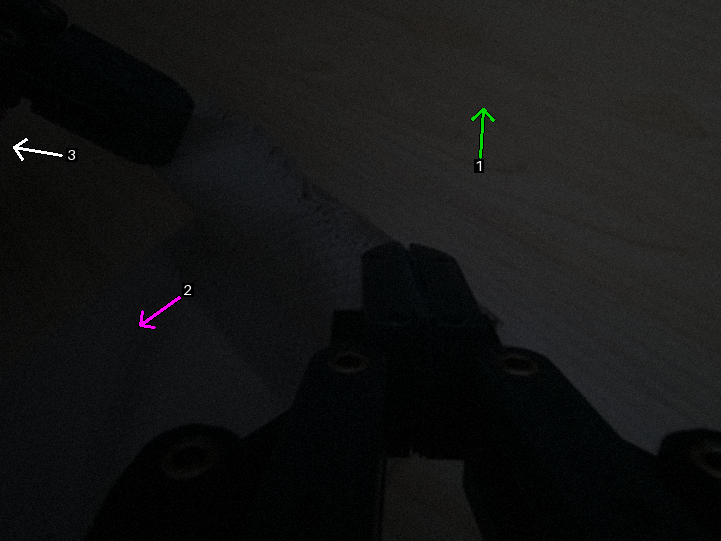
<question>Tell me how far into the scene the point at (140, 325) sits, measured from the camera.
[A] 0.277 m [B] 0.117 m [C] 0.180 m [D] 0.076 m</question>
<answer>[C] 0.180 m</answer>
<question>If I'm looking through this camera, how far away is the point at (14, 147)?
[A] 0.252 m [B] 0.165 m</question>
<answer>[A] 0.252 m</answer>
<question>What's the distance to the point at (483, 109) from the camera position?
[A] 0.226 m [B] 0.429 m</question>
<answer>[A] 0.226 m</answer>
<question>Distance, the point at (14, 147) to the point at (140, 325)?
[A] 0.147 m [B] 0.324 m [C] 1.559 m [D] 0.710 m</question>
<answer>[A] 0.147 m</answer>
